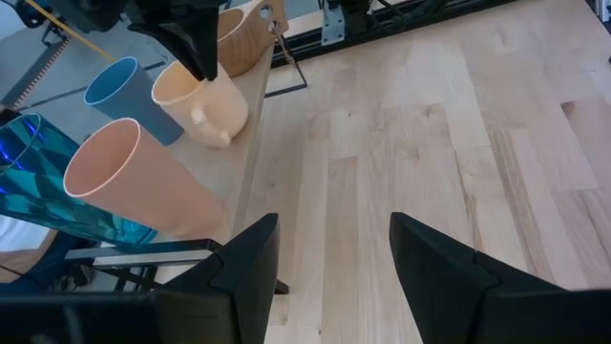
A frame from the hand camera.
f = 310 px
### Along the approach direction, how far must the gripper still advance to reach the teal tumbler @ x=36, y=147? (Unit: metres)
0.148 metres

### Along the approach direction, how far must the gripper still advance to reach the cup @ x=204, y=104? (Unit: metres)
0.248 metres

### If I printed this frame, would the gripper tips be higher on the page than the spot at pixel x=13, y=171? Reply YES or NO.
NO

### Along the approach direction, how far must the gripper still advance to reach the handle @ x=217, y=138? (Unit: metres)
0.278 metres

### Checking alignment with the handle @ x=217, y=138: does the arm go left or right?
left

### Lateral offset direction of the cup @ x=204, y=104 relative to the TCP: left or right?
left

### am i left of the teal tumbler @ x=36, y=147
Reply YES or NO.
NO

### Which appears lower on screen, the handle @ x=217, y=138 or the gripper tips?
the gripper tips

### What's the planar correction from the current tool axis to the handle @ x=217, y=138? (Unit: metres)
0.123 metres left and 0.032 metres down

